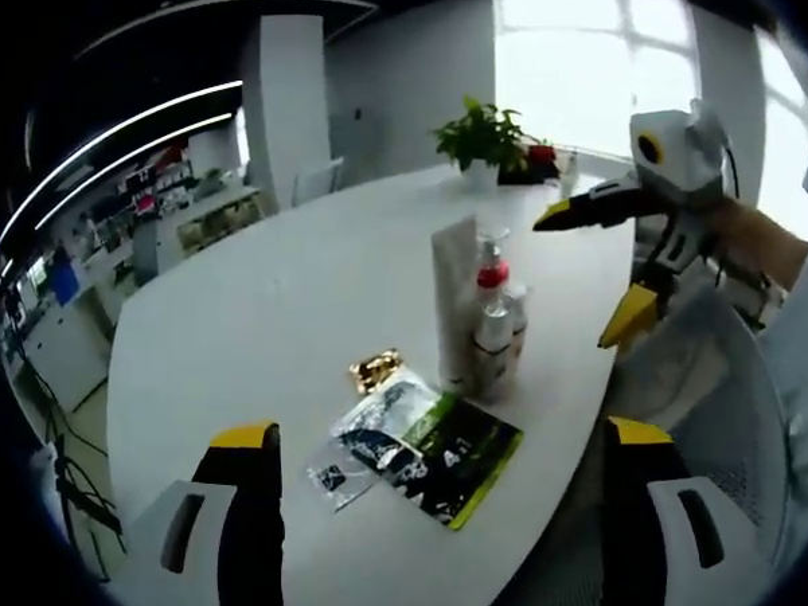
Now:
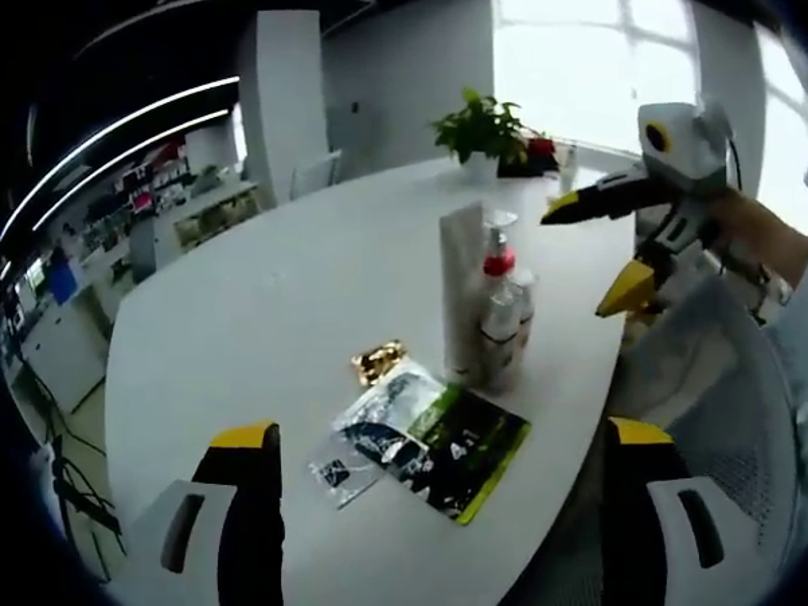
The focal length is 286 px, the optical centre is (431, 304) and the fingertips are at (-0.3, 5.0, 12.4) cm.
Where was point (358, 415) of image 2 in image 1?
[355, 422]
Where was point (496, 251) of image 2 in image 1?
[490, 263]
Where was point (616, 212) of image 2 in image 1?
[608, 221]
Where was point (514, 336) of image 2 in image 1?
[507, 347]
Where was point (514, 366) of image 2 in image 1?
[507, 376]
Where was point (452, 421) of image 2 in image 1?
[446, 429]
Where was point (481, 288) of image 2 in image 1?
[474, 300]
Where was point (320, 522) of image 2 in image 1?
[317, 524]
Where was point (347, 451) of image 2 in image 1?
[343, 457]
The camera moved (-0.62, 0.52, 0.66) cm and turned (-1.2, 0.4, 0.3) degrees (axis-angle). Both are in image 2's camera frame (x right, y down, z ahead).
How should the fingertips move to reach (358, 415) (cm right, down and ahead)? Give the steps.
In image 1: (355, 422)
Lens distortion: small
Without the rotation = (355, 422) rotated by (1.2, -0.4, -0.3) degrees = (354, 416)
Disparity in x = 354 - 358 = -4 px, too small to triangulate
Estimated depth: about 26.4 cm
Right of the camera: about -7.3 cm
Down from the camera: about 11.2 cm
From the fingertips = (right, down, depth) - fingertips = (-7.3, 11.2, 26.4) - (-0.3, 5.0, 12.4) = (-7.0, 6.2, 14.0) cm
Would the fingertips close on that exact spot? no
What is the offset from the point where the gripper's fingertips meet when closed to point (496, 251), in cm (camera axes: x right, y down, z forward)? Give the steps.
In image 1: (490, 263)
Lens distortion: small
Without the rotation = (490, 263) rotated by (1.2, -0.4, -0.3) degrees = (488, 257)
Disparity in x = 488 - 496 = -8 px, too small to triangulate
Estimated depth: about 24.0 cm
Right of the camera: about 5.7 cm
Down from the camera: about -4.5 cm
From the fingertips = (right, down, depth) - fingertips = (5.7, -4.5, 24.0) - (-0.3, 5.0, 12.4) = (6.0, -9.5, 11.6) cm
Would the fingertips close on that exact spot? no
